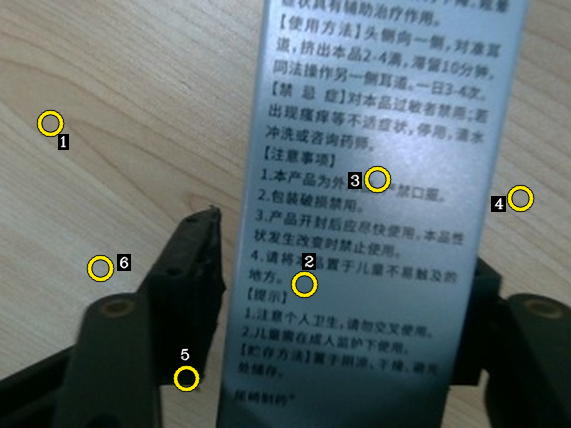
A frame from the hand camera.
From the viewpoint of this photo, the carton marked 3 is 56 mm away.
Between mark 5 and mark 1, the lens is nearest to mark 5.
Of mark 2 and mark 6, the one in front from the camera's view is mark 2.
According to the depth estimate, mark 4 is 145 mm from the camera.
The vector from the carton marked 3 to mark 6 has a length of 123 mm.
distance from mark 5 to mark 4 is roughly 132 mm
